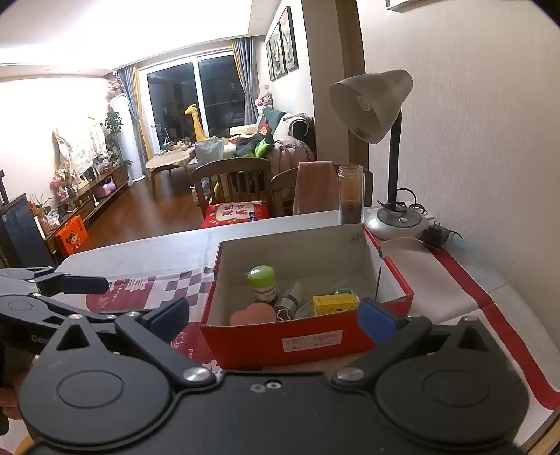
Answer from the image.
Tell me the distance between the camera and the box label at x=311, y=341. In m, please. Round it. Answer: 0.31 m.
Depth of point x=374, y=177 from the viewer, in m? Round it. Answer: It's 1.14 m away.
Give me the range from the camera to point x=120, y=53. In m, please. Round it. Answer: The depth is 2.79 m.
